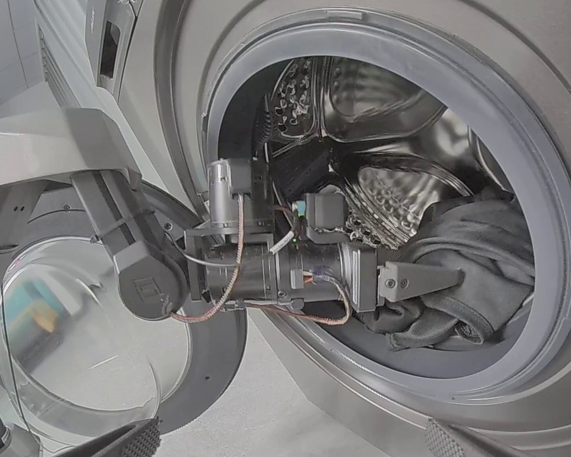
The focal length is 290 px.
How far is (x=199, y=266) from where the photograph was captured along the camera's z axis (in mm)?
209

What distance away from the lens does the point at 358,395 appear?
0.351 m

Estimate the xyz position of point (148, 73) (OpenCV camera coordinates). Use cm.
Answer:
(-13.6, -16.0, 26.1)

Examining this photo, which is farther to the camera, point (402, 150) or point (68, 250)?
point (402, 150)

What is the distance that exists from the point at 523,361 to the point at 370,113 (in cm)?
41.3

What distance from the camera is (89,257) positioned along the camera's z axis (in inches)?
12.57

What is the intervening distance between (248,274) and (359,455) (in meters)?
0.502

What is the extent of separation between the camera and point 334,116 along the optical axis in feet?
1.664

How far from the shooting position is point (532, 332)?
0.398 ft

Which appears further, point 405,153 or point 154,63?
point 405,153

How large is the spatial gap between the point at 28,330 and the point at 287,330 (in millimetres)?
391

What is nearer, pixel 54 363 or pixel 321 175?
pixel 54 363

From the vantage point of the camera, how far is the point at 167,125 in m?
0.304

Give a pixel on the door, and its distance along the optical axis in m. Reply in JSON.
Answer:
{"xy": [88, 351], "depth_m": 0.347}

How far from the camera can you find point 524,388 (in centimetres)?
13.9

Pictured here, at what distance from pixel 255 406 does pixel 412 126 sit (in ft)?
2.426

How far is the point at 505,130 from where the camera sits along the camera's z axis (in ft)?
0.306

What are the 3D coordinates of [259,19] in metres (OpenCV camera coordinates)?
(-0.015, -0.122, 0.151)
